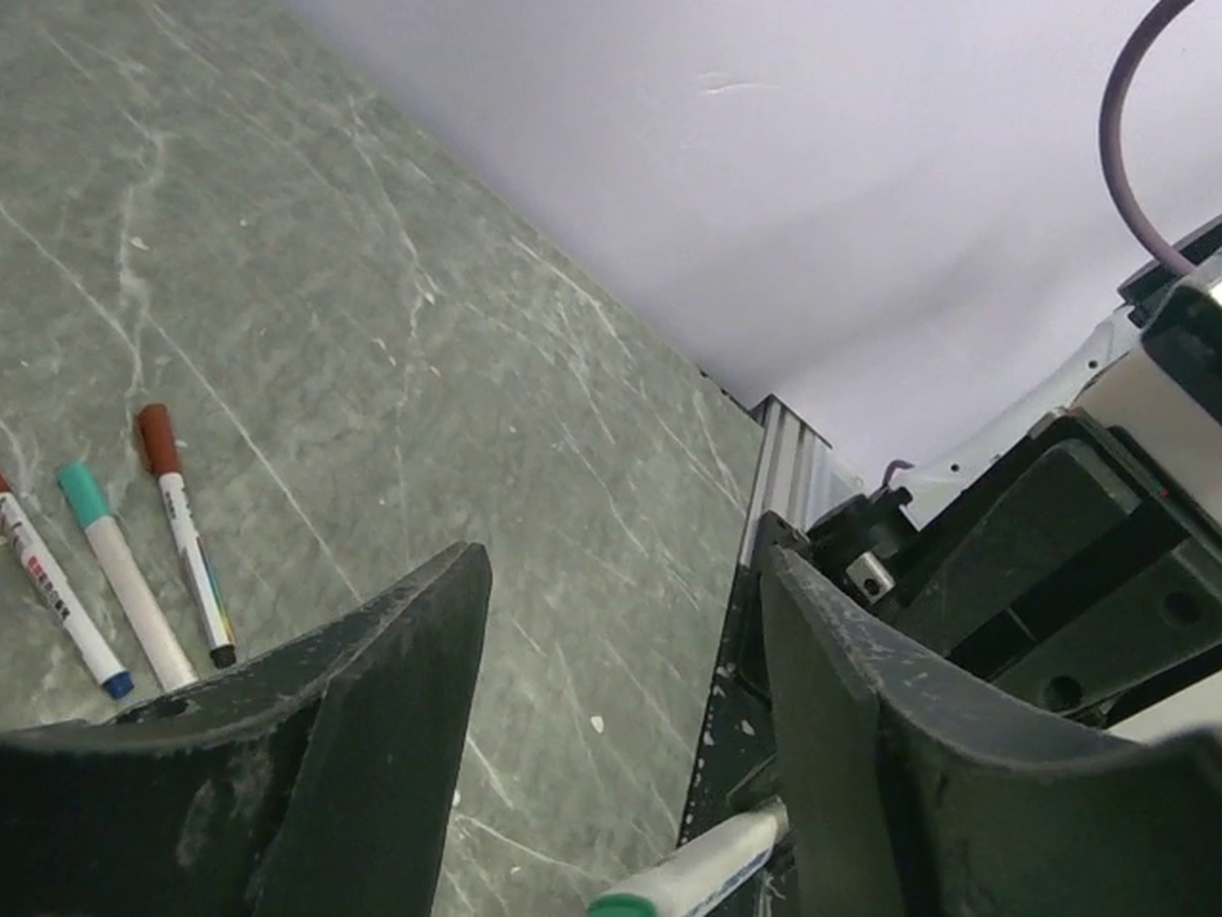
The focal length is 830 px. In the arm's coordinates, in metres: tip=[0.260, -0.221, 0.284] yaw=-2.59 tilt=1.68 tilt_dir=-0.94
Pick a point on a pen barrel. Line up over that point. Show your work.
Pen barrel: pixel (0, 505)
Where the gripper would land: below the picture
Error right in the picture ≈ -0.137 m
Error up in the picture ≈ 0.137 m
Picture right, in the arm's axes = (cos(yaw), sin(yaw)) = (cos(-2.59), sin(-2.59)) = (-0.852, -0.524)
Picture up, in the arm's axes = (-sin(yaw), cos(yaw)) = (0.524, -0.852)
Move = error right × picture right + error up × picture up = -0.137 × (-0.852, -0.524) + 0.137 × (0.524, -0.852) = (0.189, -0.045) m
Goal = tip + move = (0.260, -0.221) + (0.189, -0.045) = (0.449, -0.266) m
Length of the move = √(0.189² + (-0.045)²) = 0.194 m
Lined up before the move (within 0.02 m)? 0.194 ≥ 0.02, so no
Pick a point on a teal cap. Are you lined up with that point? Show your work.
Teal cap: pixel (84, 495)
Where the gripper would land: below the picture
Error right in the picture ≈ -0.114 m
Error up in the picture ≈ 0.157 m
Picture right, in the arm's axes = (cos(yaw), sin(yaw)) = (cos(-2.59), sin(-2.59)) = (-0.852, -0.524)
Picture up, in the arm's axes = (-sin(yaw), cos(yaw)) = (0.524, -0.852)
Move = error right × picture right + error up × picture up = -0.114 × (-0.852, -0.524) + 0.157 × (0.524, -0.852) = (0.179, -0.074) m
Goal = tip + move = (0.260, -0.221) + (0.179, -0.074) = (0.439, -0.295) m
Length of the move = √(0.179² + (-0.074)²) = 0.194 m
Lined up (within 0.02 m)? 0.194 ≥ 0.02, so no
